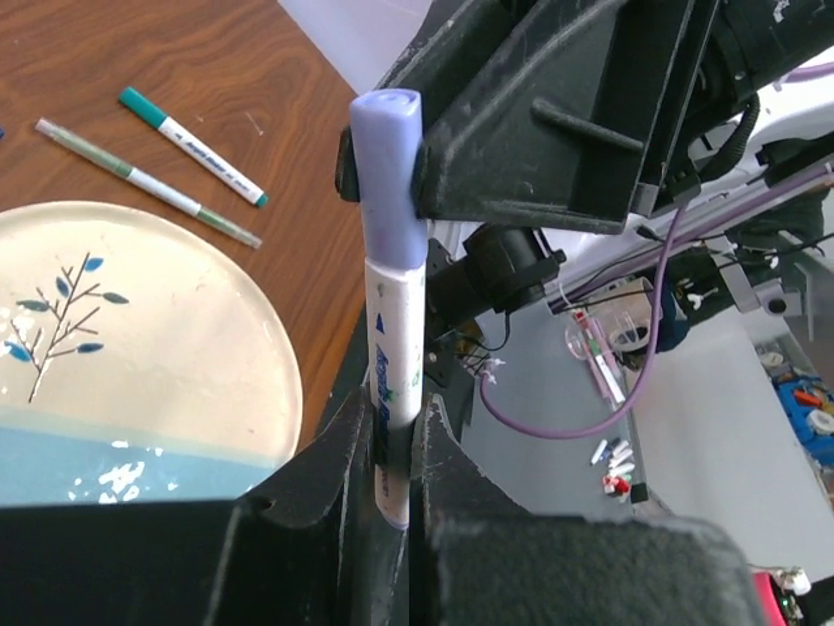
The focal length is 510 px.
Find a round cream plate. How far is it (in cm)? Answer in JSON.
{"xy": [151, 381], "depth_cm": 28.4}
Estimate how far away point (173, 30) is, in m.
0.437
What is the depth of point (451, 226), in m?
0.715
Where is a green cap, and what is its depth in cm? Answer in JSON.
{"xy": [132, 98], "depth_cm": 35.8}
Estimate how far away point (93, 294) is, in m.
0.279
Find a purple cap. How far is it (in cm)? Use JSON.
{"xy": [386, 116], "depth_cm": 8.4}
